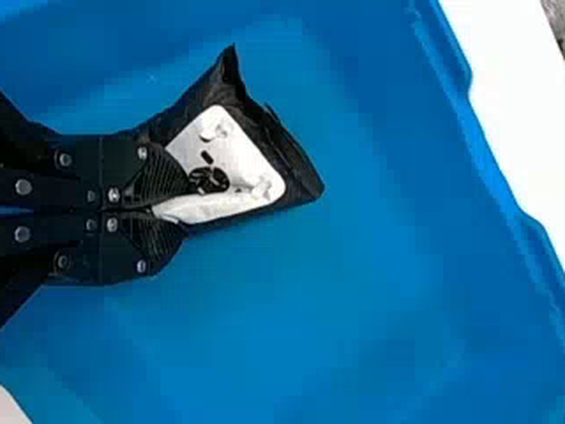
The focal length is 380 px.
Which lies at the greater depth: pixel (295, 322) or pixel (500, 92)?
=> pixel (500, 92)
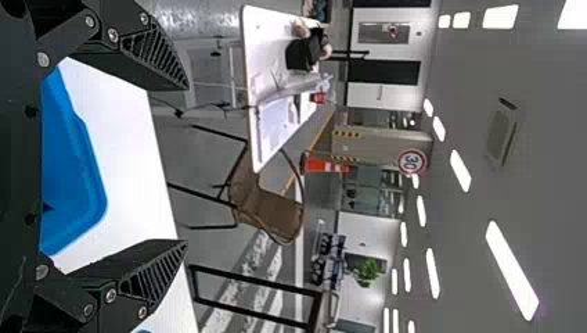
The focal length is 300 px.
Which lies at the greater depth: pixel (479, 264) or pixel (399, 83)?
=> pixel (399, 83)
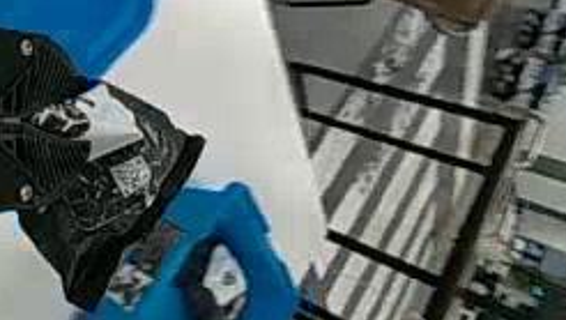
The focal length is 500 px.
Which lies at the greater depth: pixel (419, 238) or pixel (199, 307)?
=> pixel (419, 238)
